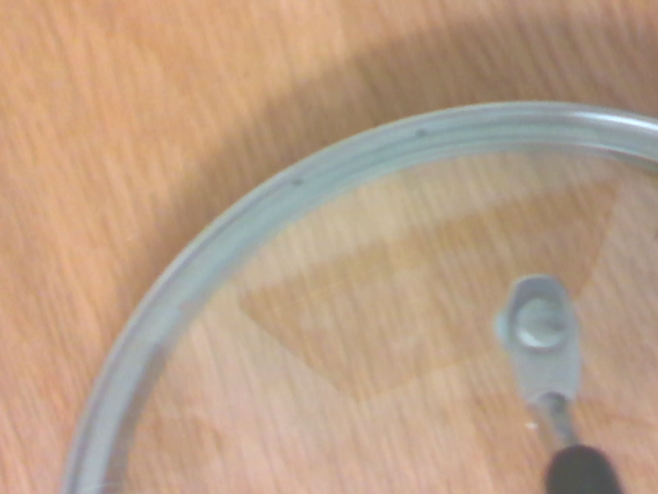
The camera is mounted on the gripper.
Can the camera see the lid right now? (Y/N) Y
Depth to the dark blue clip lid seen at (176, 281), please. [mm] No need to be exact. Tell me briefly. I can't see the dark blue clip lid here.
